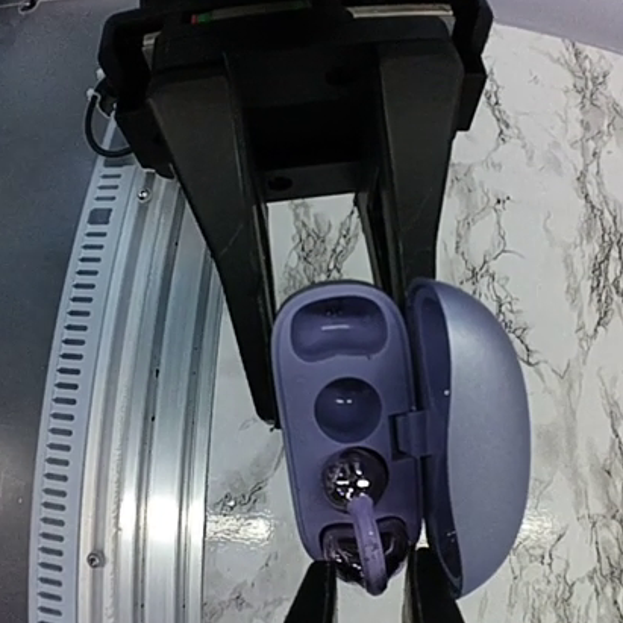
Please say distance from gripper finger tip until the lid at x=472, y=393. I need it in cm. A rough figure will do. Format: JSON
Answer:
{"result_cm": 5}
